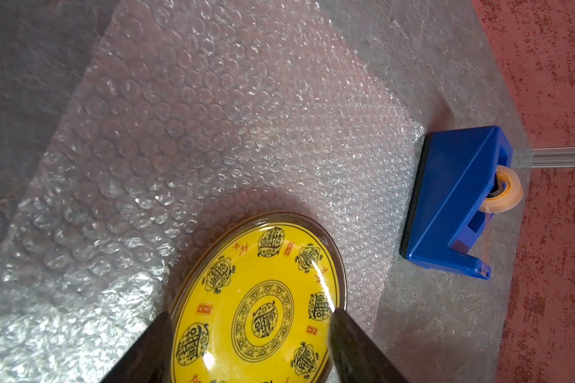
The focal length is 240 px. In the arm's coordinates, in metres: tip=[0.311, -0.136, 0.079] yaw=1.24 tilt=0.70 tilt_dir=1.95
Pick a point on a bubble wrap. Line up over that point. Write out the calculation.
Bubble wrap: at (229, 117)
Going straight down, the gripper lands at: (202, 273)
Error right in the image ≈ 0.023 m
Error up in the image ≈ 0.090 m
Image right, in the arm's axes = (cos(yaw), sin(yaw)) = (cos(1.24), sin(1.24)) = (0.325, 0.946)
Image up, in the arm's axes = (-sin(yaw), cos(yaw)) = (-0.946, 0.325)
Move = error right × image right + error up × image up = 0.023 × (0.325, 0.946) + 0.090 × (-0.946, 0.325) = (-0.078, 0.051) m
New position = tip + move = (0.311, -0.136) + (-0.078, 0.051) = (0.233, -0.085) m
Length of the move = √((-0.078)² + 0.051²) = 0.093 m
Lined up to begin with (within 0.02 m)? 0.093 ≥ 0.02, so no
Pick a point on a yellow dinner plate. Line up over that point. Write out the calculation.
Yellow dinner plate: at (260, 296)
Going straight down, the gripper lands at: (202, 273)
Error right in the image ≈ 0.047 m
Error up in the image ≈ -0.028 m
Image right, in the arm's axes = (cos(yaw), sin(yaw)) = (cos(1.24), sin(1.24)) = (0.325, 0.946)
Image up, in the arm's axes = (-sin(yaw), cos(yaw)) = (-0.946, 0.325)
Move = error right × image right + error up × image up = 0.047 × (0.325, 0.946) + (-0.028) × (-0.946, 0.325) = (0.042, 0.035) m
New position = tip + move = (0.311, -0.136) + (0.042, 0.035) = (0.353, -0.101) m
Length of the move = √(0.042² + 0.035²) = 0.055 m
Lined up to begin with (within 0.02 m)? 0.055 ≥ 0.02, so no
